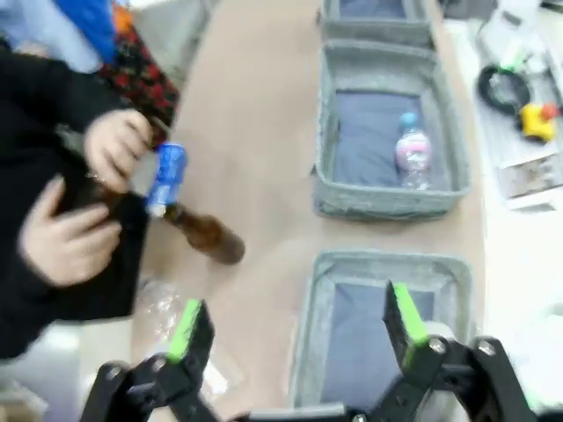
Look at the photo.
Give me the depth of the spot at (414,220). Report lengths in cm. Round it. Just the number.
48
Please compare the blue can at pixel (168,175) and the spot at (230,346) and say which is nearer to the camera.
spot at (230,346)
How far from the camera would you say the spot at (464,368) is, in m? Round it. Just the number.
0.08
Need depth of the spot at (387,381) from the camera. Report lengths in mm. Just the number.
408
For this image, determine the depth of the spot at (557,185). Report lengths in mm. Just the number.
465
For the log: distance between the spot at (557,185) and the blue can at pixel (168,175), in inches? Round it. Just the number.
30
